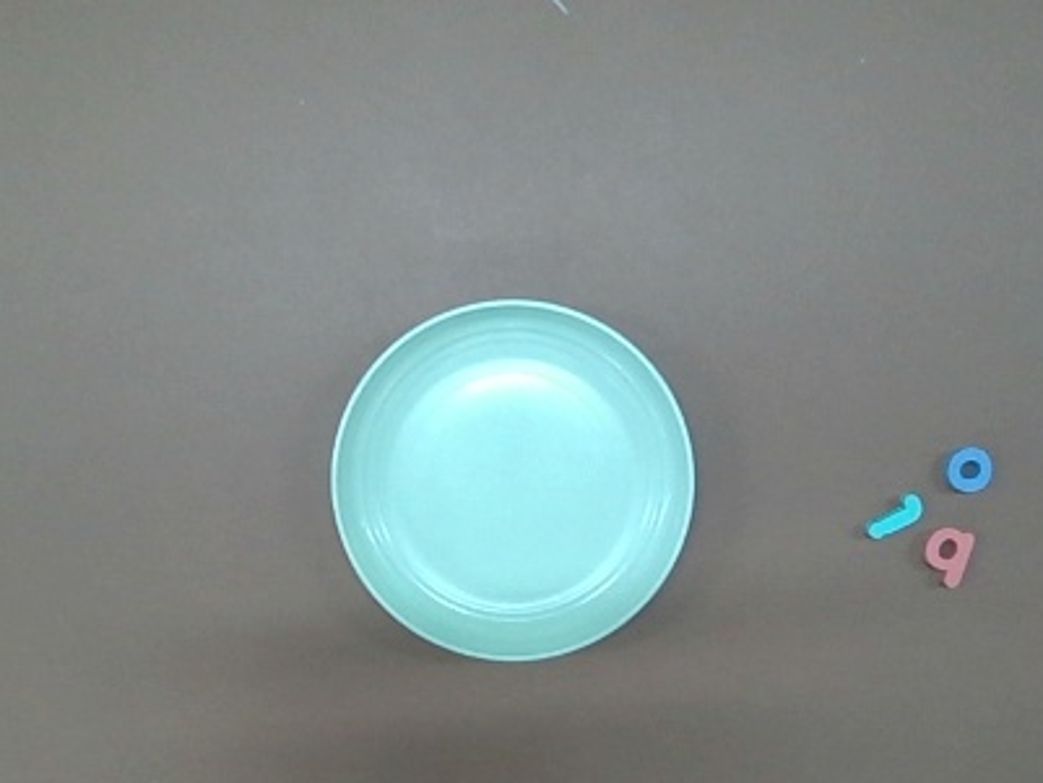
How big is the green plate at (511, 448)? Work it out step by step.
Real size ~ 19.6 cm
Edges: (385, 353), (639, 606)
Apparent size = sqrt((639 - 385)**2 + (606 - 353)**2) = 359 px
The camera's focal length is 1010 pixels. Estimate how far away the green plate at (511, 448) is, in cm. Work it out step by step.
Depth = focal length * real size / apparent size = 1010 * 19.6 / 359 = 55.1 cm
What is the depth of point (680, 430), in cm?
53.8
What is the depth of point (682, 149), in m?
0.544
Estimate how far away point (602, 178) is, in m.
0.548
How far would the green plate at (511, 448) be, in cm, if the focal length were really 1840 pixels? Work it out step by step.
Depth = focal length * real size / apparent size = 1840 * 19.6 / 359 = 100.5 cm
